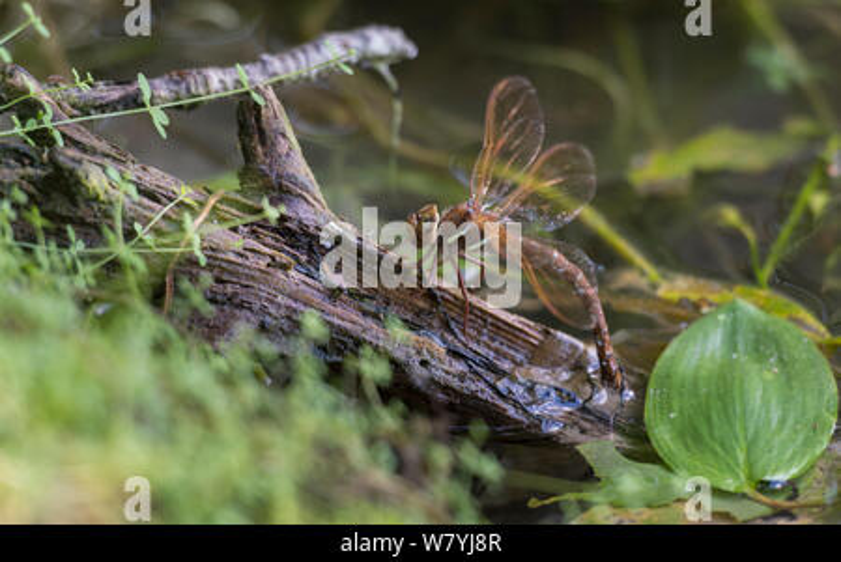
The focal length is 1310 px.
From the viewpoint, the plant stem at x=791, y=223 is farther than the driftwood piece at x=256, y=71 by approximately 3 inches.
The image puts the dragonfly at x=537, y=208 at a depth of 12 inches.
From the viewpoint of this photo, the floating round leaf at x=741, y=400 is 11 inches away.
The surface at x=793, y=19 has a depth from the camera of 20 inches.
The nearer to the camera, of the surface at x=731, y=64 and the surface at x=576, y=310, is the surface at x=576, y=310.
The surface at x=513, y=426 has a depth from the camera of 12 inches.
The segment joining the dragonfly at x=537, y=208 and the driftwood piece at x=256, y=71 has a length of 3 inches.
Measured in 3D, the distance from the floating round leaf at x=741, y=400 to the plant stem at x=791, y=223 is 5 inches.
